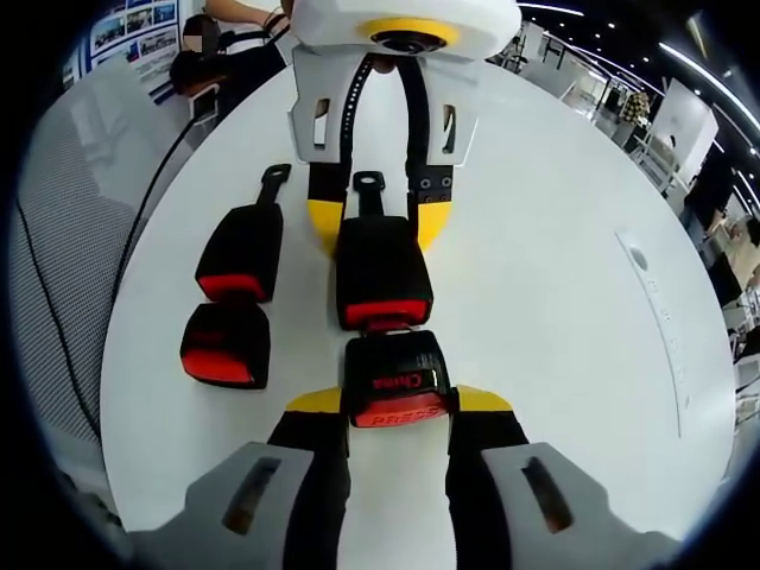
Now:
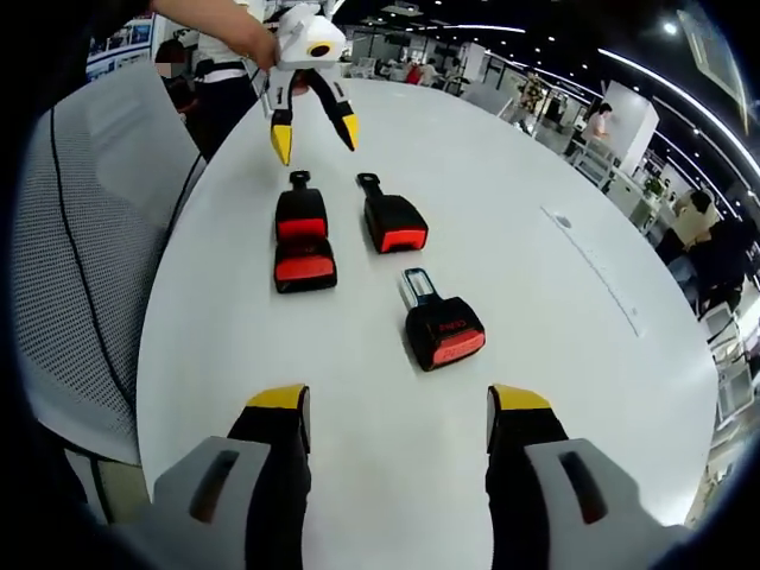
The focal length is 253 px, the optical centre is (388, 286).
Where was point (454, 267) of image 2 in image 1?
[472, 359]
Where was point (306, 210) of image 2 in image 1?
[242, 256]
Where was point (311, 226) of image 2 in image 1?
[240, 285]
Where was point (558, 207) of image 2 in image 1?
[633, 232]
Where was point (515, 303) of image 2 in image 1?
[551, 423]
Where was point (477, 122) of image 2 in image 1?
[540, 105]
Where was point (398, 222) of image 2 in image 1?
[377, 286]
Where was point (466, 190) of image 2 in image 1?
[521, 200]
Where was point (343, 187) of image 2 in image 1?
hidden
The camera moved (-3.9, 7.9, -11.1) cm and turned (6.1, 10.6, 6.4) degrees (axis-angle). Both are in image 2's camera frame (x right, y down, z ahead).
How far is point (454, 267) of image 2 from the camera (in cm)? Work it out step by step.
Match in image 1: (472, 359)
Lens distortion: small
Corrected for the turn = (472, 359) rotated by (-6.1, -10.6, -6.4) degrees = (433, 378)
Disparity in y = 378 - 267 = 111 px
Pixels from centre = 378 - 286 = 92 px
Depth = (focal length * move down - pixels from centre * move ahead) / disparity = (253 * 7.9 - 92 * (-11.1)) / 111 = (1998.7 - (-1021.2)) / 111 = 3019.9 / 111 = 27.2 cm
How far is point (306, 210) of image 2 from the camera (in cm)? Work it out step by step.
Match in image 1: (242, 256)
Lens distortion: too large to triangulate
Depth ≈ 22.9 cm
